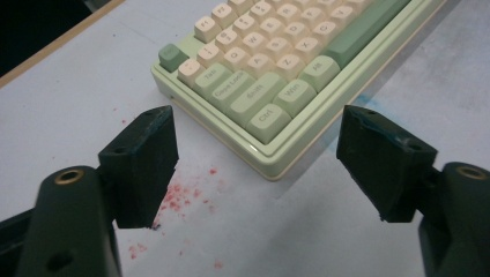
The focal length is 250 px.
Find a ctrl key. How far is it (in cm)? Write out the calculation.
Pixel: (271, 119)
Endpoints: (254, 136), (281, 109)
Span in the image = sqrt((281 - 254)**2 + (136 - 109)**2) = 38 px
Actual span ~ 2.2 cm
Distance from the camera = focal length * actual span / span in the image = 250 * 2.2 / 38 = 14.5 cm
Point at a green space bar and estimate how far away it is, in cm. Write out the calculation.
Pixel: (354, 37)
Endpoints: (357, 18), (375, 36)
Span in the image = sqrt((375 - 357)**2 + (36 - 18)**2) = 25 px
Actual span ~ 1.7 cm
Distance from the camera = focal length * actual span / span in the image = 250 * 1.7 / 25 = 17.0 cm
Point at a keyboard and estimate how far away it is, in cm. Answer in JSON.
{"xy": [276, 60], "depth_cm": 17.1}
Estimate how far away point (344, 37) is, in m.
0.163
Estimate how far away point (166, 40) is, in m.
0.280
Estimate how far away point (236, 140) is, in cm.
15.1
